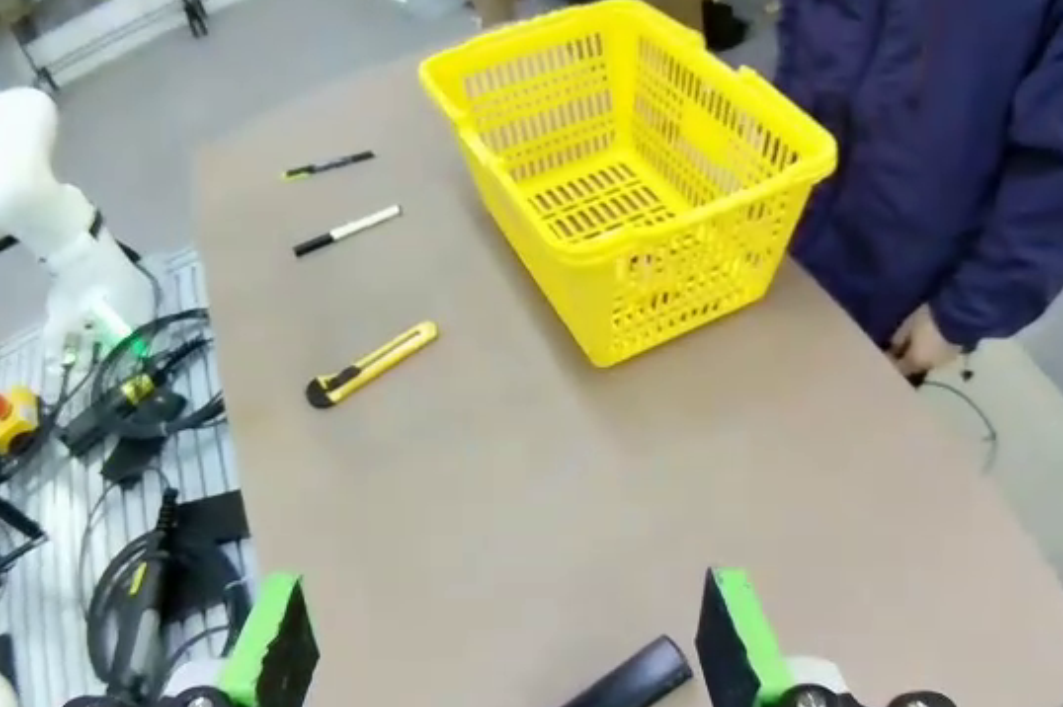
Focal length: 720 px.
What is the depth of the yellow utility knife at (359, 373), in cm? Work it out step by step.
Real span ≈ 14.4 cm
Opposite edges: (308, 400), (438, 332)
Span in the image = √((438 - 308)² + (400 - 332)²) = 147 px
Depth = focal length · real span / span in the image = 720 · 14.4 / 147 = 70.5 cm
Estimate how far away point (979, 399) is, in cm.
153.4
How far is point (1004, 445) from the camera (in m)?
1.452
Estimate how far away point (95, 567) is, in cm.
77.5
